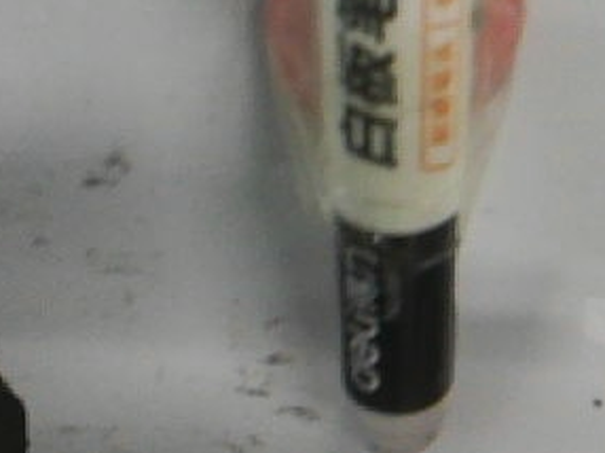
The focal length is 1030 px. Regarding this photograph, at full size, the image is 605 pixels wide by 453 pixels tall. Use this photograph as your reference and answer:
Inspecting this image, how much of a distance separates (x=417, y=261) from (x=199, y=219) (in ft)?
0.13

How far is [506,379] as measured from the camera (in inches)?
6.34

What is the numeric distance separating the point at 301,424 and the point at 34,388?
4.2 centimetres

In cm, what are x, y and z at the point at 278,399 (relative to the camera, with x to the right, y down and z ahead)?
(-0.4, 2.7, 16.5)

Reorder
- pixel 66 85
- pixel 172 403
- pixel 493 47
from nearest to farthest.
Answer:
pixel 493 47 → pixel 66 85 → pixel 172 403

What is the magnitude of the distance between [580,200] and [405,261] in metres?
0.04

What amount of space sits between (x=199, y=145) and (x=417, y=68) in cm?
4.5

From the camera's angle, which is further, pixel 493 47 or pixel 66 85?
pixel 66 85

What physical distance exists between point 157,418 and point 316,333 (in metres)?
0.03

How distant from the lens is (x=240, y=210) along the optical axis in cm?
14.4

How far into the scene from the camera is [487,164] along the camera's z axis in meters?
0.14

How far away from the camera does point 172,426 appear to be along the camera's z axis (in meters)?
0.17

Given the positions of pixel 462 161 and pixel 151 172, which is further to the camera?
pixel 151 172

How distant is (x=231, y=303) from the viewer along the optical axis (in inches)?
6.08

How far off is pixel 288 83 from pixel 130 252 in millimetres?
46

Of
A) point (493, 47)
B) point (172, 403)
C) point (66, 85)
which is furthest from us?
point (172, 403)

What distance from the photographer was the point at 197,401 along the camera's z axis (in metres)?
0.17

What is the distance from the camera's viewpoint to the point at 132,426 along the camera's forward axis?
17.0 cm

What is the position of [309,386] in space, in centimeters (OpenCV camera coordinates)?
(0.1, 2.5, 16.3)

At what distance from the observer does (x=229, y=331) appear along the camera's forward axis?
0.517 feet

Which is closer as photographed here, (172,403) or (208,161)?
(208,161)

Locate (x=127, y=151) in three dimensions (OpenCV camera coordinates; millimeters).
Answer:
(-23, -10, 140)

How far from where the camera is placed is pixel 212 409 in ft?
0.55
